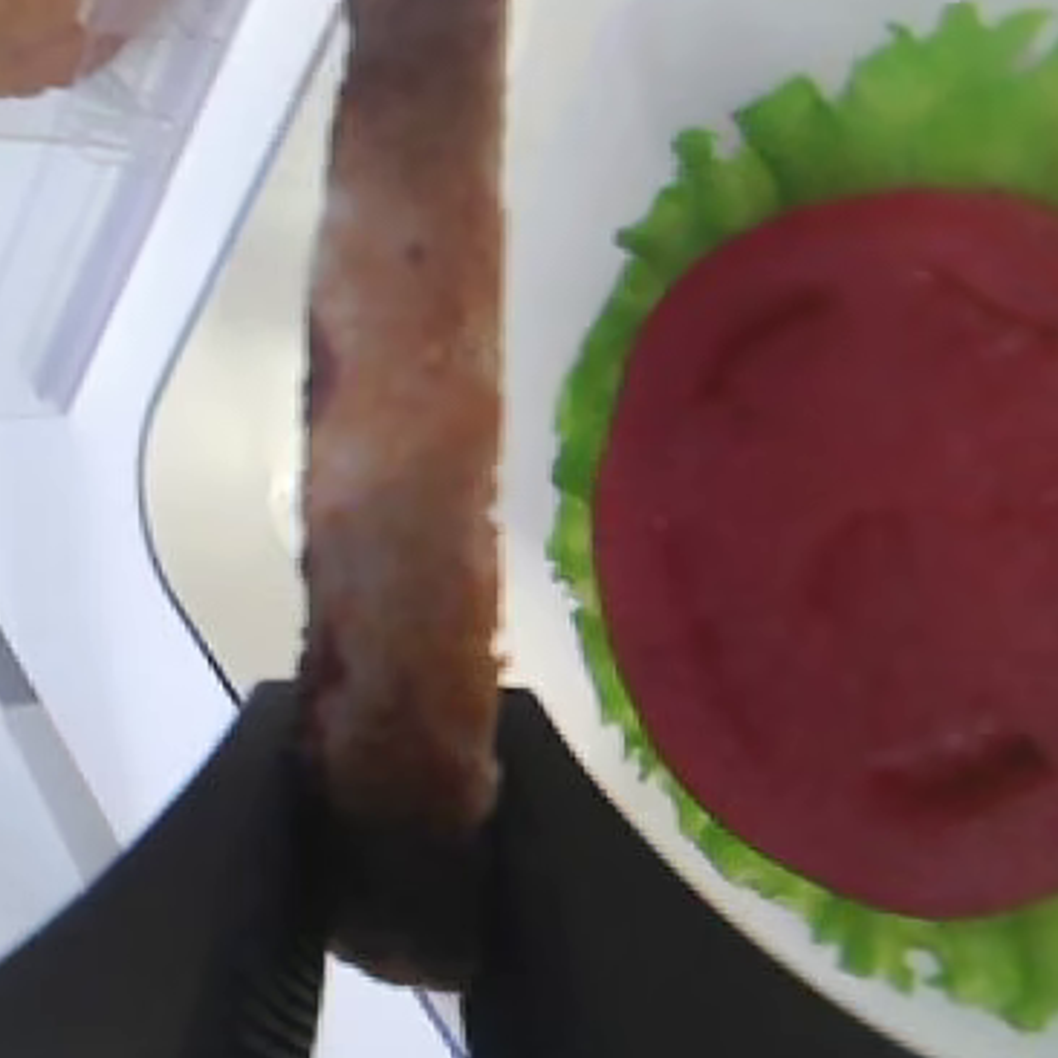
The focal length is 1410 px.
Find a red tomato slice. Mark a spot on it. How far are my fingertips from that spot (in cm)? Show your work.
Where the fingertips would meet: pixel (407, 757), depth ≈ 12.2 cm
Red tomato slice: pixel (935, 585), depth ≈ 16.1 cm
Forward = object depth − fingertip depth = 16.1 − 12.2 = 3.9 cm
Right of the fingertips ≈ 6.0 cm
Down from the fingertips ≈ -1.2 cm
Total distance = √(forward² + right² + down²) = √(3.9² + 6.0² + (-1.2)²) = 7.3 cm
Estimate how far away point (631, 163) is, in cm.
21.8
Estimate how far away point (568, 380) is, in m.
0.207
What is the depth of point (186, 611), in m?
0.270
